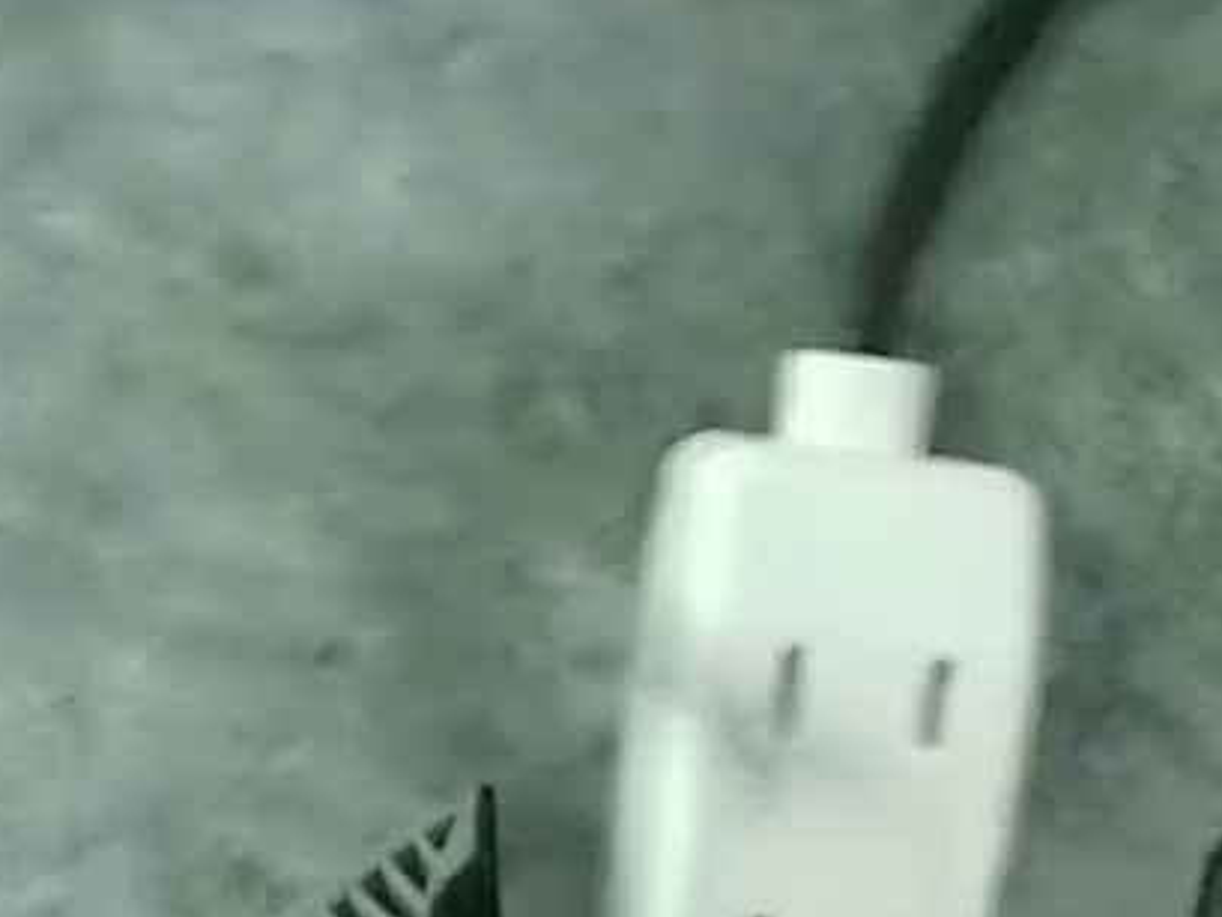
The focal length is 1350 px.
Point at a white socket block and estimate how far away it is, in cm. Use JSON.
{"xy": [820, 739], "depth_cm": 11.0}
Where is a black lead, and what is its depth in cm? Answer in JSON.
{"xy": [975, 109], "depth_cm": 11.5}
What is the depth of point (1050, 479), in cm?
12.6
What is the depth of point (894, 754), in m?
0.111
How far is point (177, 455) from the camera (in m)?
0.116
